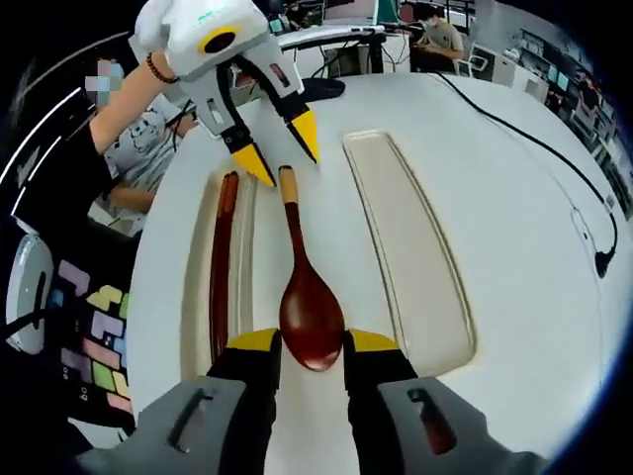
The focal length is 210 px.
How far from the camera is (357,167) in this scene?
19.4 centimetres

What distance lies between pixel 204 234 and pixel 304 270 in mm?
117

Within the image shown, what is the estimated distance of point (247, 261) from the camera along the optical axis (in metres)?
0.164

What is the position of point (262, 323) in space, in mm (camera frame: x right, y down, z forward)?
(-37, 61, 137)

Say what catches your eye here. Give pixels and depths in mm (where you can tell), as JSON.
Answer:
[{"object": "colourful block-pattern mat", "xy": [89, 336]}, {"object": "dark wooden spoon", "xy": [310, 312], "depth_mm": 118}, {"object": "black cable", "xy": [534, 139]}]

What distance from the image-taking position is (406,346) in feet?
0.359

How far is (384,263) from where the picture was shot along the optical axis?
0.463 ft

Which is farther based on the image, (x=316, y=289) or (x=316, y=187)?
(x=316, y=187)

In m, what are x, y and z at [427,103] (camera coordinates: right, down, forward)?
(0.183, -0.215, 0.249)

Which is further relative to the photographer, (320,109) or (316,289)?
(320,109)

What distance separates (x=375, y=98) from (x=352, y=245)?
10.58 inches

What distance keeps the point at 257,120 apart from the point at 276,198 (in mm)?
200

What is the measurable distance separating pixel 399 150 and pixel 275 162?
0.137 m

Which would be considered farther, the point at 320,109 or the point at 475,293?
the point at 320,109

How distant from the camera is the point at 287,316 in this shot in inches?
4.76

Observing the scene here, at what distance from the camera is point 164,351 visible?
0.134 meters

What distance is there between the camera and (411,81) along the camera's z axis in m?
0.307

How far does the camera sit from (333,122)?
0.818 feet
